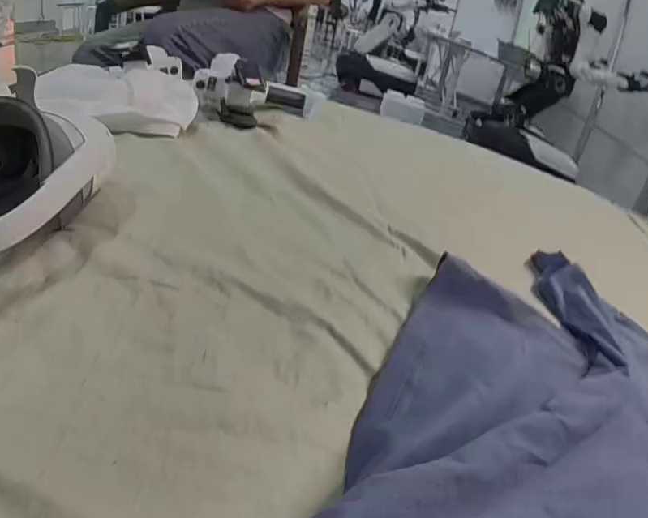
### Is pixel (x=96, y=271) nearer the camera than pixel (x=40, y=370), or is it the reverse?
pixel (x=40, y=370)

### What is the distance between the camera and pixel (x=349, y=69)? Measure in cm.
393.3 cm

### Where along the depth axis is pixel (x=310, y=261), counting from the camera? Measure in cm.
37.3 cm

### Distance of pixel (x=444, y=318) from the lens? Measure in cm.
34.3 cm

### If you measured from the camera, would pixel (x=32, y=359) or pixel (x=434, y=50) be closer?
pixel (x=32, y=359)

